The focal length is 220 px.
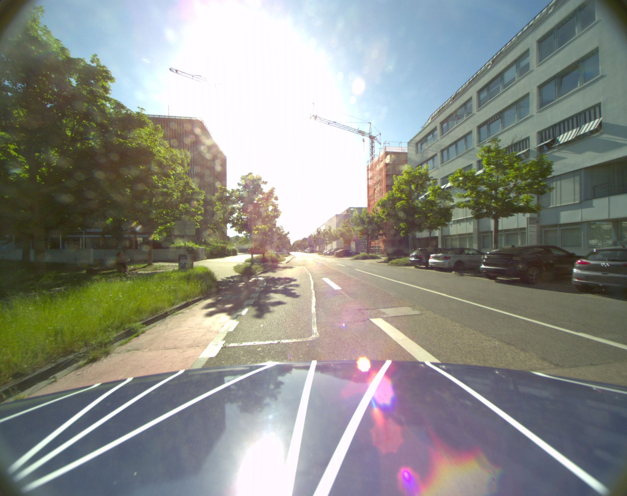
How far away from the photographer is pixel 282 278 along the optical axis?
12.3 meters

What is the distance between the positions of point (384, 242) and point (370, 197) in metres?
12.1

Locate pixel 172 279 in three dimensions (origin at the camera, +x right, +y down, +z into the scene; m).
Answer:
(-5.78, 1.17, 8.95)

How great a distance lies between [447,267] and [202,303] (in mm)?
12842

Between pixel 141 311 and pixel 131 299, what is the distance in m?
0.69

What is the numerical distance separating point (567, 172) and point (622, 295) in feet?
47.7

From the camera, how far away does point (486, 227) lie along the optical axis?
2167 centimetres

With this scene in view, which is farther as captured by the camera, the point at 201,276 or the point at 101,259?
the point at 101,259

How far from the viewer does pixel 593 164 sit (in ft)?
45.7

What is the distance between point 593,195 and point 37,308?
2579cm

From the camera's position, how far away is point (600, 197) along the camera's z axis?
14.0 metres

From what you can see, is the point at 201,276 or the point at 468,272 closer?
the point at 201,276

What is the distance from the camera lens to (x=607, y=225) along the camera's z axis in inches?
554

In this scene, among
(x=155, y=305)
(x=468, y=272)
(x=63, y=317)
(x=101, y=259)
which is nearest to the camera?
(x=63, y=317)

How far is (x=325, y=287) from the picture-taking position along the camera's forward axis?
919cm

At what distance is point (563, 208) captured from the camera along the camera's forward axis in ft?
51.0

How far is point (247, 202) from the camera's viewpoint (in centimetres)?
1539

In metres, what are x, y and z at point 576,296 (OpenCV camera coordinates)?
(8.22, 1.45, 6.91)

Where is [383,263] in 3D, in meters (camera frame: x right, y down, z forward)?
(6.56, 1.25, 21.01)

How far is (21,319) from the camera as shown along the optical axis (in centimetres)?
368

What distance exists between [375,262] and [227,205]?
15203mm

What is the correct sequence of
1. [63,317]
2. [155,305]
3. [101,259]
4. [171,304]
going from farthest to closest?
[101,259], [171,304], [155,305], [63,317]
